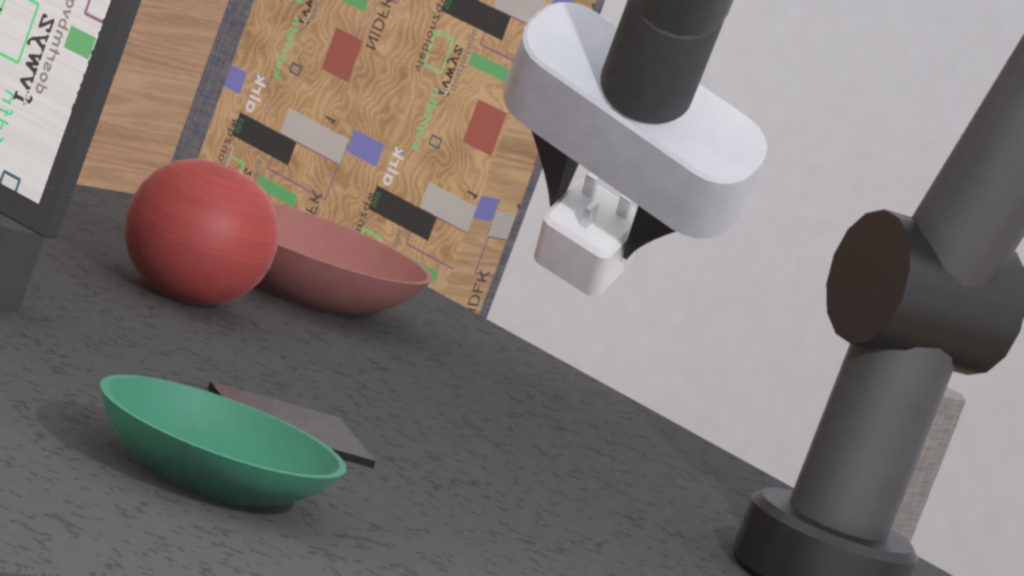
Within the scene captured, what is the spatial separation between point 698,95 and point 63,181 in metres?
0.522

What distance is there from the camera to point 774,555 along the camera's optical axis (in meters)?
2.137

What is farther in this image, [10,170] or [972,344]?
[972,344]

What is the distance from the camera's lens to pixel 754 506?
7.072 feet

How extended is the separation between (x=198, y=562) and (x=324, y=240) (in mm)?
672

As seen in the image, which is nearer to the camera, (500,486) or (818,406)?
(500,486)

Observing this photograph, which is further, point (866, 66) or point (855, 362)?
point (866, 66)

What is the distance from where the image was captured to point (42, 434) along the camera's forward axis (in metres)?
1.918

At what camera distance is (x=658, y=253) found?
635.5cm

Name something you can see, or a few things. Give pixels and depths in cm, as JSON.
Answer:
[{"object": "bowl", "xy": [338, 267], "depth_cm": 234.8}]

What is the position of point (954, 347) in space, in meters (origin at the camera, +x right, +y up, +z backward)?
(0.207, -0.028, -2.131)

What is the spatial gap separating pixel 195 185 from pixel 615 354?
163.22 inches

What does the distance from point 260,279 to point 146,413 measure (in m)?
0.330

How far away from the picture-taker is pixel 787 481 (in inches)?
237.71

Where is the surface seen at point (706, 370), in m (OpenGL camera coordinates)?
(0.265, -0.112, -6.221)

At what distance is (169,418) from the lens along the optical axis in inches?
77.59

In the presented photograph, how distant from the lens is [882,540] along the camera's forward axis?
7.080 ft

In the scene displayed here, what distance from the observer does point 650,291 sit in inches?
250.11
